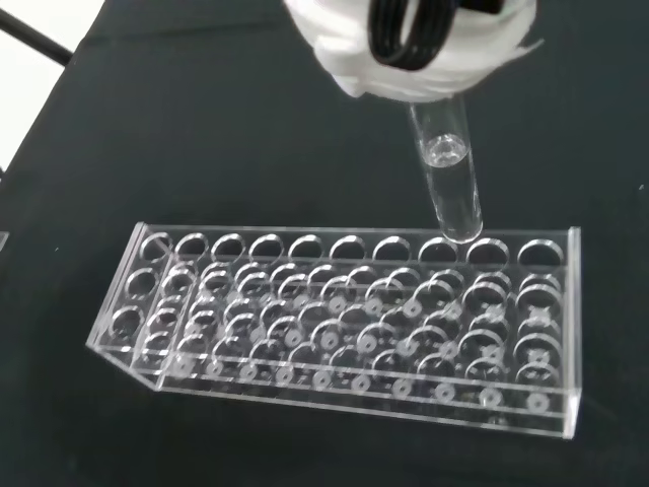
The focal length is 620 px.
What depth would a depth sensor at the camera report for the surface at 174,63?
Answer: 57.3 cm
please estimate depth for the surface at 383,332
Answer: 36.5 cm
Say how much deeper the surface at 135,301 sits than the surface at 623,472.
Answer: 5.1 cm
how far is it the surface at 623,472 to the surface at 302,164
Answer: 28.4 cm
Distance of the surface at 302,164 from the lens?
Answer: 46.2 cm
